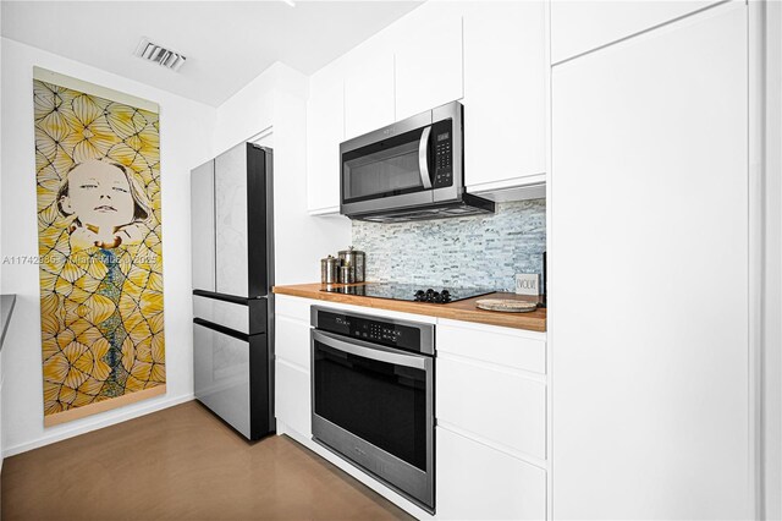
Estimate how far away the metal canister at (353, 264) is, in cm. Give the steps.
Edges: (352, 246), (352, 283)
Actual span ≈ 26.6 cm
Span in the image = 283 - 246 = 37 px
Focal length ≈ 350 px
Distance = focal length · actual span / span in the image = 350 · 26.6 / 37 = 251.6 cm
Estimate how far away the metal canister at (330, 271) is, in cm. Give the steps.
Edges: (330, 255), (330, 284)
Actual span ≈ 20.2 cm
Span in the image = 284 - 255 = 29 px
Distance = focal length · actual span / span in the image = 350 · 20.2 / 29 = 243.8 cm
